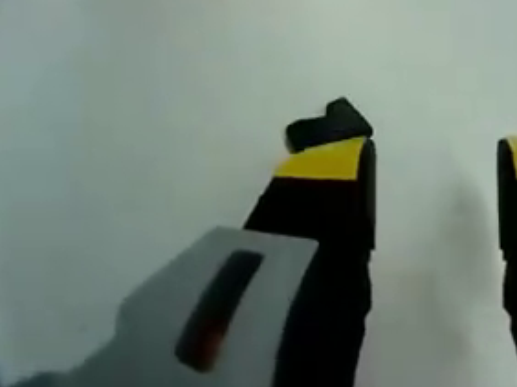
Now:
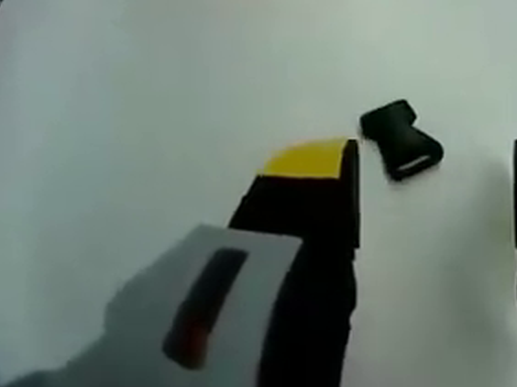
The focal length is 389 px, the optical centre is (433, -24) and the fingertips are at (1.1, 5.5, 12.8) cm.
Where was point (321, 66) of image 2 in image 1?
[275, 62]
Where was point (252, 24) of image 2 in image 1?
[208, 17]
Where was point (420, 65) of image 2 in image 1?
[374, 64]
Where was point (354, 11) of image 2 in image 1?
[309, 7]
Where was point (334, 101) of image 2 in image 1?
[287, 98]
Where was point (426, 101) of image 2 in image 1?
[380, 101]
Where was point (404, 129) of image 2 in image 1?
[345, 127]
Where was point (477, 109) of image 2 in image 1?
[433, 110]
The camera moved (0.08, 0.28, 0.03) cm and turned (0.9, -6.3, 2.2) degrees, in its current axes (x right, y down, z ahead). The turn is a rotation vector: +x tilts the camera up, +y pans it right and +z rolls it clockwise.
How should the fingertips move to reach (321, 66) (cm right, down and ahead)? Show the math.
In image 1: (275, 62)
Lens distortion: too large to triangulate
Depth by eye ≈ 15.9 cm
Right of the camera ≈ -4.8 cm
Down from the camera ≈ 3.9 cm
Offset = (right, down, depth) - fingertips = (-4.8, 3.9, 15.9) - (1.1, 5.5, 12.8) = (-5.9, -1.6, 3.1) cm
Between the fingers? no
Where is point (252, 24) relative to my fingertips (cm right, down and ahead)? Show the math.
In image 1: (208, 17)
Lens distortion: too large to triangulate
Depth by eye ≈ 17.3 cm
Right of the camera ≈ -8.8 cm
Down from the camera ≈ 2.3 cm
Offset = (right, down, depth) - fingertips = (-8.8, 2.3, 17.3) - (1.1, 5.5, 12.8) = (-9.9, -3.2, 4.5) cm
Between the fingers? no
